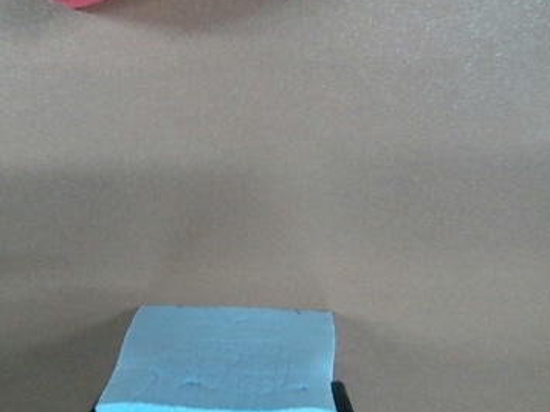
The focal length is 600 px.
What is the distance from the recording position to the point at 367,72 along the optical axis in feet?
0.568

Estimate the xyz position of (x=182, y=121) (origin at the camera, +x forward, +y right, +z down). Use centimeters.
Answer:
(17.4, -2.7, -2.5)

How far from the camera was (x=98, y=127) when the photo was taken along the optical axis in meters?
0.174

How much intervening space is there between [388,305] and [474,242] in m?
0.033

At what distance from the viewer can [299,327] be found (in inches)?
6.80

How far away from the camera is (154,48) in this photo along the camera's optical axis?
17.1 cm

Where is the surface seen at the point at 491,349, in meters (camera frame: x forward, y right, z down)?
(0.190, 0.068, 0.045)

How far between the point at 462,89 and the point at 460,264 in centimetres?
5.3

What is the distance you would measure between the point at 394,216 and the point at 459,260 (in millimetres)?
25

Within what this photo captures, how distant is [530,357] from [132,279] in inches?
4.98

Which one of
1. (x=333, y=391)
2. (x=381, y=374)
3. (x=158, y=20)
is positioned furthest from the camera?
(x=381, y=374)

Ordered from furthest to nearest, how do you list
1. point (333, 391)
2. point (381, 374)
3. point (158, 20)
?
point (381, 374), point (158, 20), point (333, 391)

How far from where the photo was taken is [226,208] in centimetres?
17.8

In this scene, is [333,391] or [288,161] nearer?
[333,391]

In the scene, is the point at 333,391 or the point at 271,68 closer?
the point at 333,391

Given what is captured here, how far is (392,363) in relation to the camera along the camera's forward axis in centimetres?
18.9

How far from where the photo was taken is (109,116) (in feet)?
0.570

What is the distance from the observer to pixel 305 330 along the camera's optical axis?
0.559ft

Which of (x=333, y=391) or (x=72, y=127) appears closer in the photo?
(x=333, y=391)

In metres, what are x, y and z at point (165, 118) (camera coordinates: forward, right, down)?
(0.174, -0.032, -0.026)

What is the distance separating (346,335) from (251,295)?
0.105 feet

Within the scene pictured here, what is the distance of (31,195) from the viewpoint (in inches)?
6.98

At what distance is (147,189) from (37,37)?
0.177 feet
